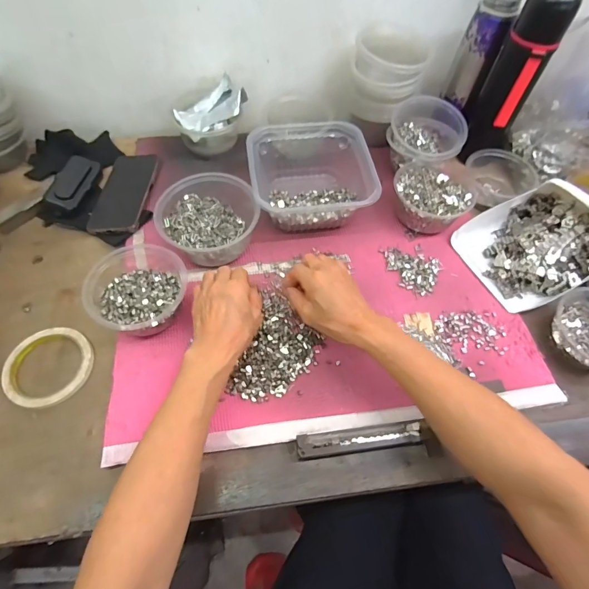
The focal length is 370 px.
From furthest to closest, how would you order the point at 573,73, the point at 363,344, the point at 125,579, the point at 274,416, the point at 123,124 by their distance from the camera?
the point at 123,124 > the point at 573,73 > the point at 274,416 > the point at 363,344 > the point at 125,579

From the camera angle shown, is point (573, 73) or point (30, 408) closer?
point (30, 408)

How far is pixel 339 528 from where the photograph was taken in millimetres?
533

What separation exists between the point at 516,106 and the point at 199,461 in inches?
24.94

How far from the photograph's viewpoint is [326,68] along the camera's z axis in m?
0.627

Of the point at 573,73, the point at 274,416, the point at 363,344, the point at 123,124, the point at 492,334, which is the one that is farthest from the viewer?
the point at 123,124

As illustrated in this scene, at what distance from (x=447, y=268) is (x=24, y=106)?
70.1 cm

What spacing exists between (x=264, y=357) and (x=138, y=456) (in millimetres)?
170

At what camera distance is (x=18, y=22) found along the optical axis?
0.511m

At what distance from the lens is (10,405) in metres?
0.424

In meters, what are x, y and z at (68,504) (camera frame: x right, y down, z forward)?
(-0.231, 0.215, 0.378)

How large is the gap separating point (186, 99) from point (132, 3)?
0.488 ft

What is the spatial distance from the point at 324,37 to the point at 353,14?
0.170ft

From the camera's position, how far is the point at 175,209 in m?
0.505

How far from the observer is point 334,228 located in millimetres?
556

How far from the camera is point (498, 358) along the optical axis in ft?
1.511

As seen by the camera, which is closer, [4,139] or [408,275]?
[408,275]

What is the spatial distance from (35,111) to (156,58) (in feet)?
0.715

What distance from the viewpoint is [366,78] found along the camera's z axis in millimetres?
564

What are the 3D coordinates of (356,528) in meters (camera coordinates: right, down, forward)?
(0.088, 0.336, 0.531)

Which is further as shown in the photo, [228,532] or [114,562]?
[228,532]

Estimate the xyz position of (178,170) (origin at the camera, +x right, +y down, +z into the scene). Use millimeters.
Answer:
(-190, -203, 605)

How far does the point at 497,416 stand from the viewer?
32.6 centimetres
